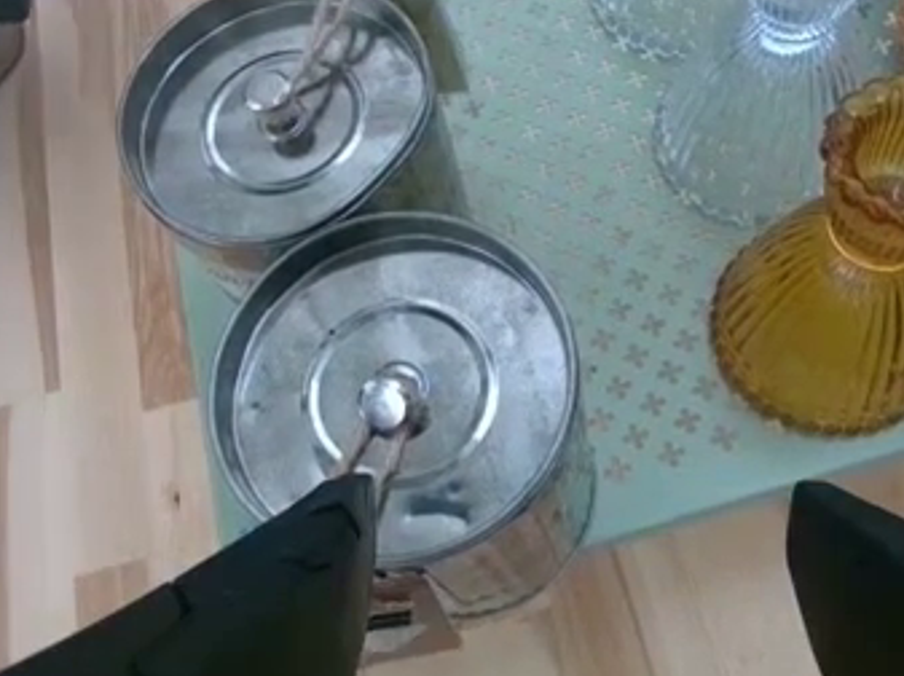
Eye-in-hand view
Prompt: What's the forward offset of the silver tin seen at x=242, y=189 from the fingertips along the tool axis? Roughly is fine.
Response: 10 cm

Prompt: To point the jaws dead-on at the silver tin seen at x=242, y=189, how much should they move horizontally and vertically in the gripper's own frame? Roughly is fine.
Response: 7 cm to the left; 2 cm up

